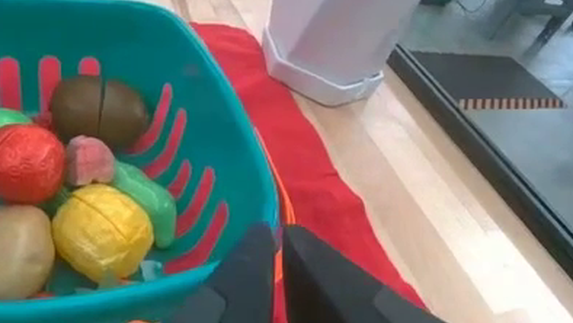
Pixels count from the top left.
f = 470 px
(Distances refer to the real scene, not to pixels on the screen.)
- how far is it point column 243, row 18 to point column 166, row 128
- 0.272 meters.
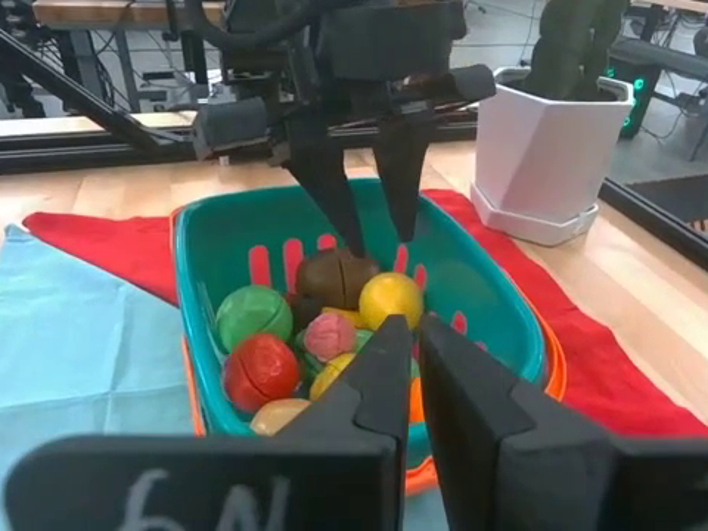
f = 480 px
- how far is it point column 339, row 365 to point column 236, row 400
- 0.060 meters.
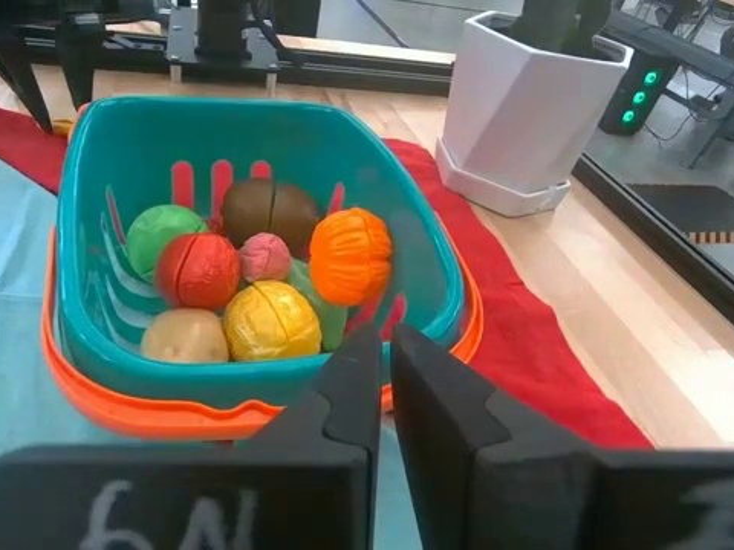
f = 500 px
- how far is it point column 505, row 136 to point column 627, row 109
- 3.596 meters.
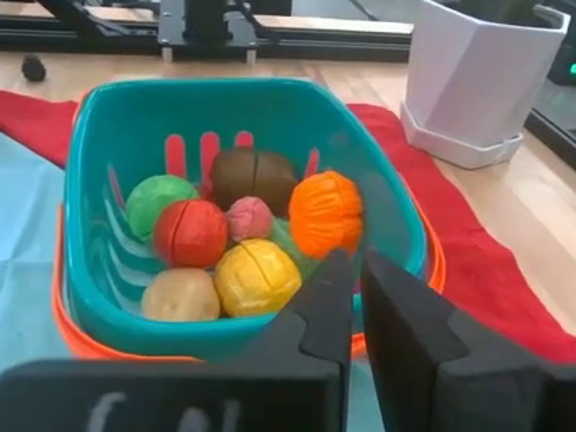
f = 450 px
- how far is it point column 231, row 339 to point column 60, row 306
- 0.063 meters.
